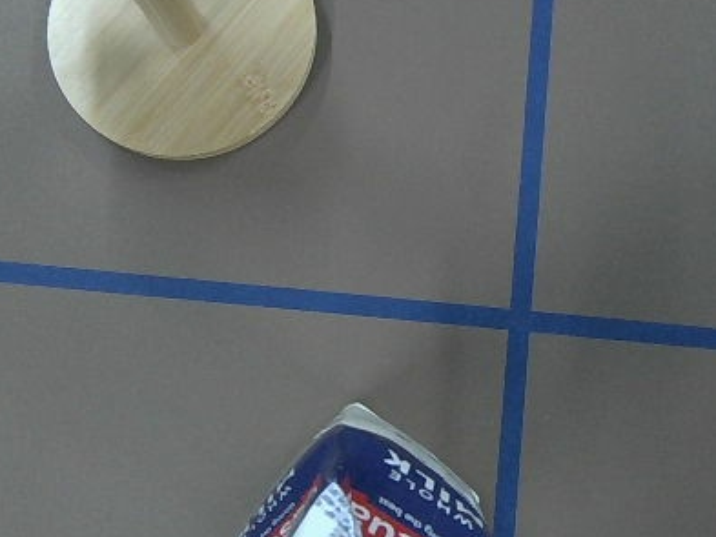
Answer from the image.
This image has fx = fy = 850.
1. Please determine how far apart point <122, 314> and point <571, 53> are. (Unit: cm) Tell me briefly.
roughly 24.9cm
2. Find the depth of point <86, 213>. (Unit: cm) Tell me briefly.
It's 40.9cm away.
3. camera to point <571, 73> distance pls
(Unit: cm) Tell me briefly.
Point <571, 73> sits about 40.7cm away.
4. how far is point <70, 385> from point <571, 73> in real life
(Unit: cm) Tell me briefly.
It's about 28.0cm.
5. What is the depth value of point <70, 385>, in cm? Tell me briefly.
It's roughly 40.1cm from the lens.
